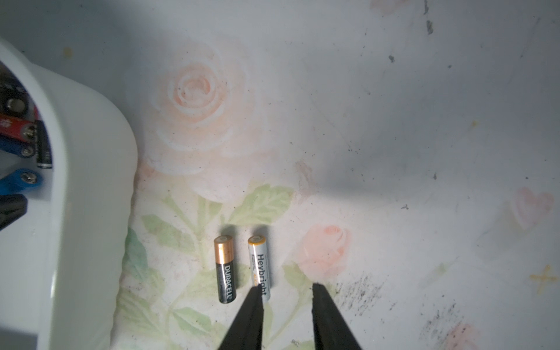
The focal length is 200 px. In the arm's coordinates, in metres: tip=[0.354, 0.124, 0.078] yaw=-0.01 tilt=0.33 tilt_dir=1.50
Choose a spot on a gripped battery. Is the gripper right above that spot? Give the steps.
Gripped battery: pixel (257, 241)
Where the gripper would land: (280, 234)
Gap right in the picture ≈ -0.017 m
Gap up in the picture ≈ -0.001 m
Picture right, in the arm's axes = (cos(yaw), sin(yaw)) = (cos(-0.01), sin(-0.01)) = (1.000, -0.010)
Picture up, in the arm's axes = (-sin(yaw), cos(yaw)) = (0.010, 1.000)
Move = gap right × picture right + gap up × picture up = -0.017 × (1.000, -0.010) + (-0.001) × (0.010, 1.000) = (-0.017, -0.001) m
New position = tip + move = (0.354, 0.124) + (-0.017, -0.001) = (0.337, 0.123) m
Length of the move = √((-0.017)² + (-0.001)²) = 0.017 m
Lined up (within 0.02 m)? 0.017 < 0.02, so yes
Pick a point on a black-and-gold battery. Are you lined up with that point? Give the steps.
Black-and-gold battery: pixel (224, 241)
Where the gripper would land: (280, 234)
Gap right in the picture ≈ -0.042 m
Gap up in the picture ≈ -0.001 m
Picture right, in the arm's axes = (cos(yaw), sin(yaw)) = (cos(-0.01), sin(-0.01)) = (1.000, -0.010)
Picture up, in the arm's axes = (-sin(yaw), cos(yaw)) = (0.010, 1.000)
Move = gap right × picture right + gap up × picture up = -0.042 × (1.000, -0.010) + (-0.001) × (0.010, 1.000) = (-0.042, -0.001) m
New position = tip + move = (0.354, 0.124) + (-0.042, -0.001) = (0.312, 0.123) m
Length of the move = √((-0.042)² + (-0.001)²) = 0.042 m
Lined up (within 0.02 m)? 0.042 ≥ 0.02, so no
